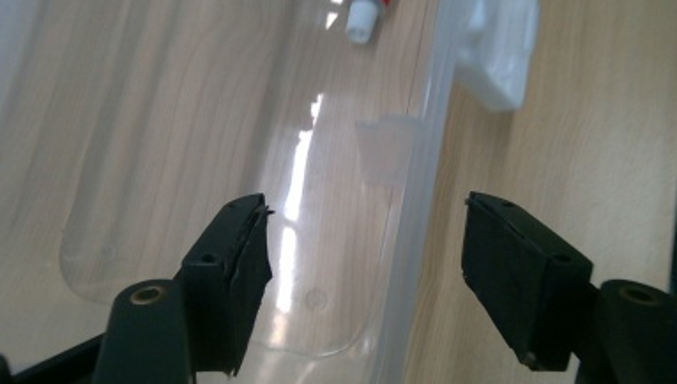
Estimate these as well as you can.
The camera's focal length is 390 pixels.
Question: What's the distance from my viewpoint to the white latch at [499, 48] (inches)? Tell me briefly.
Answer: The distance from the camera to the white latch at [499, 48] is 5.7 inches.

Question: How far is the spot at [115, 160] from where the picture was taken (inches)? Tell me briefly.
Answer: The distance from the camera to the spot at [115, 160] is 8.4 inches.

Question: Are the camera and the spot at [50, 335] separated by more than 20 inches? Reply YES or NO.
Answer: NO.

